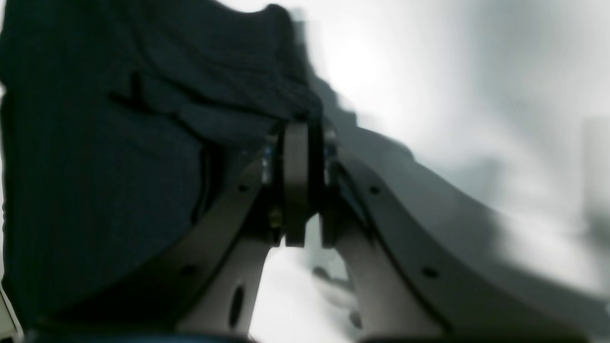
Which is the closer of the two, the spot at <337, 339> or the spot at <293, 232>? spot at <293, 232>
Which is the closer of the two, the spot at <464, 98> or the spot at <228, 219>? spot at <228, 219>
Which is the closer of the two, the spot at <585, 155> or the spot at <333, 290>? spot at <585, 155>
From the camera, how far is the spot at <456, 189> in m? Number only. 0.103
